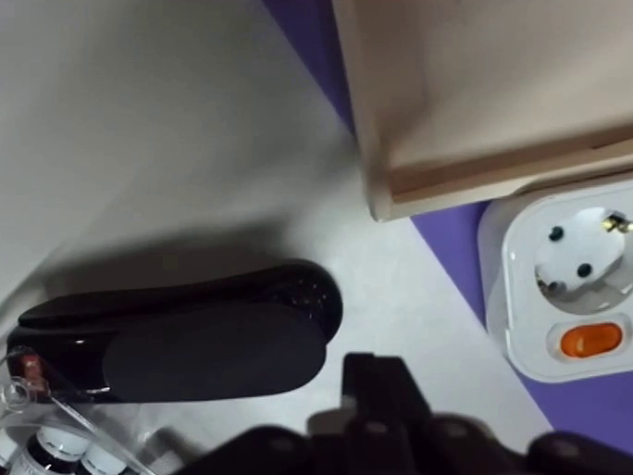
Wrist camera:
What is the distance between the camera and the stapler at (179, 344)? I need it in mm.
The stapler at (179, 344) appears at a camera distance of 243 millimeters.

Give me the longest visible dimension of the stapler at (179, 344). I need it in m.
Taking its longest dimension, the stapler at (179, 344) measures about 0.136 meters.

